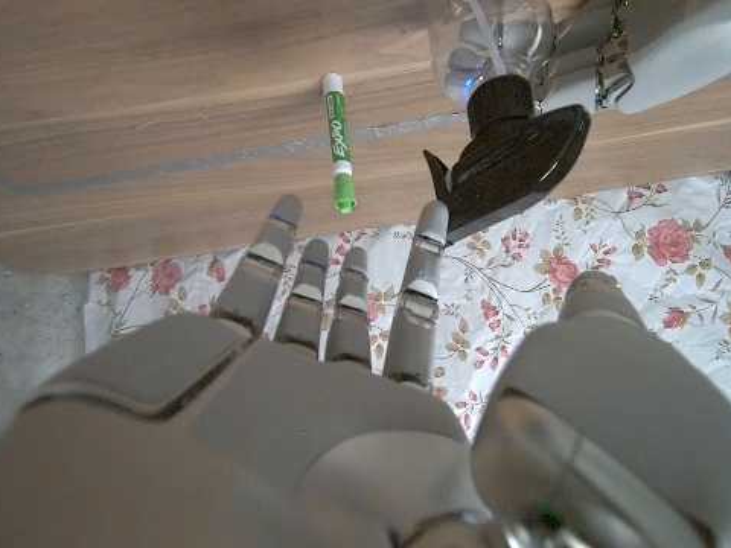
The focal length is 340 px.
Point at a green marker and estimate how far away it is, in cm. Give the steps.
Position in the image: (329, 81)
Endpoints: (331, 73), (346, 212)
Apparent size = √((346 - 331)² + (212 - 73)²) = 140 px
Actual size ≈ 12.2 cm
Distance from the camera = focal length × actual size / apparent size = 340 × 12.2 / 140 = 29.6 cm
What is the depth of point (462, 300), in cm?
62.5
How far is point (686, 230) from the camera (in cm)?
62.7
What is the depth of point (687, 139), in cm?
50.7
